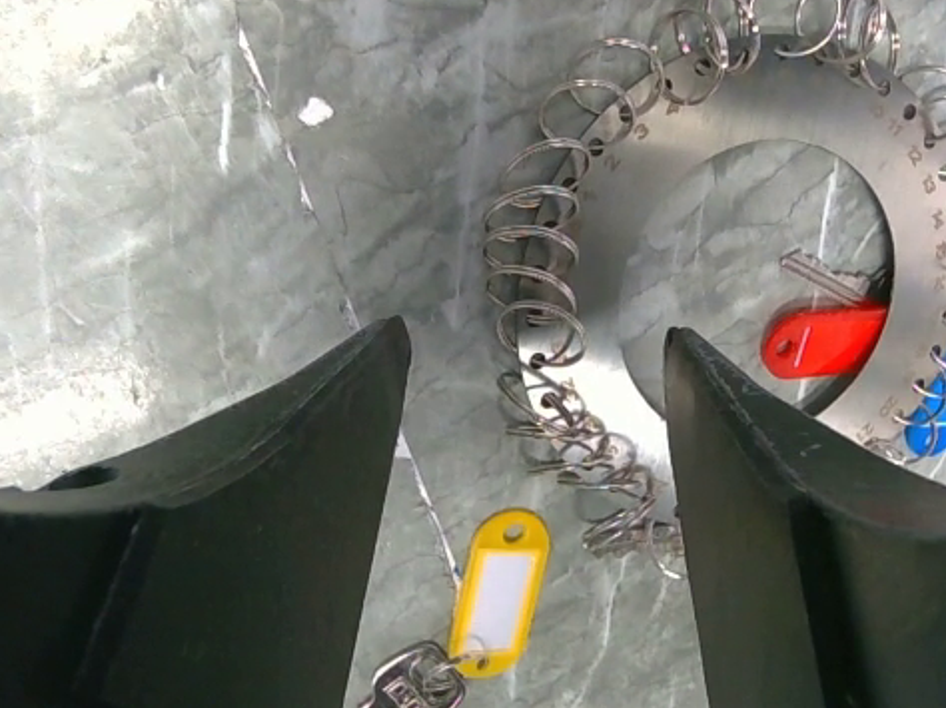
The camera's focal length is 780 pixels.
Approaching the red key at pixel x=825, y=336 to sweep it apart from the yellow tag at pixel x=495, y=587: come at it from the right or left, in camera terms?
A) right B) left
Answer: B)
Turn the image a quarter turn counterclockwise. Which of the red key at pixel x=825, y=336 or the yellow tag at pixel x=495, y=587 would then be further right?
A) the yellow tag B) the red key
Answer: A)
Which side of the red key at pixel x=825, y=336 is the inner side, facing the yellow tag at pixel x=495, y=587, in the image, left or right?
A) left B) right
Answer: A)
